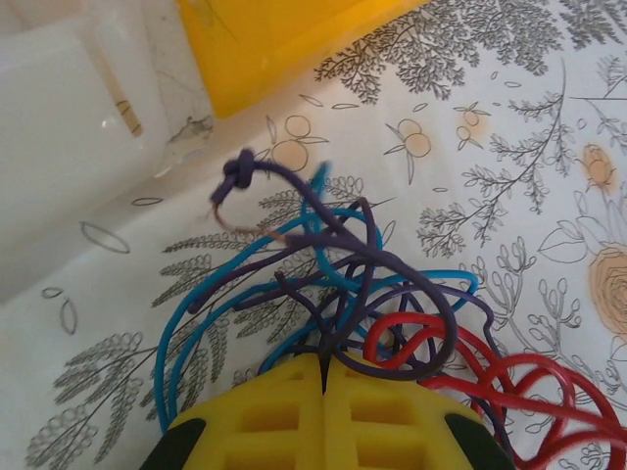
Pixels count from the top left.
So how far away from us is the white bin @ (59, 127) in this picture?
about 6.1 cm

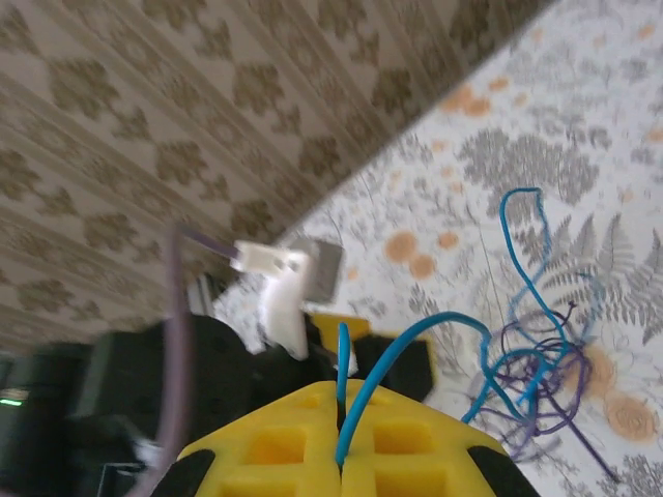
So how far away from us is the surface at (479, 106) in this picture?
about 49.9 cm

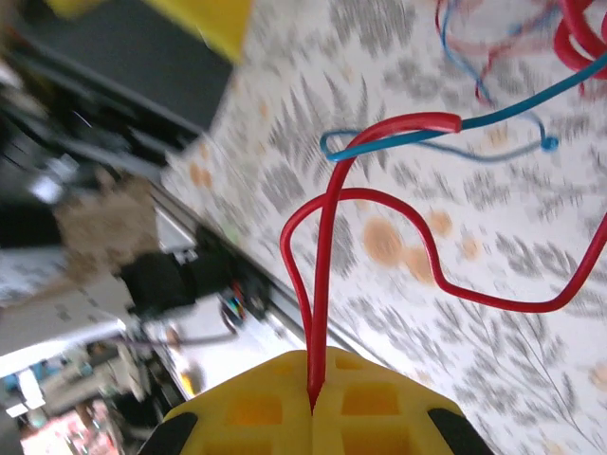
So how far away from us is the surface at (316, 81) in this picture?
about 31.9 cm

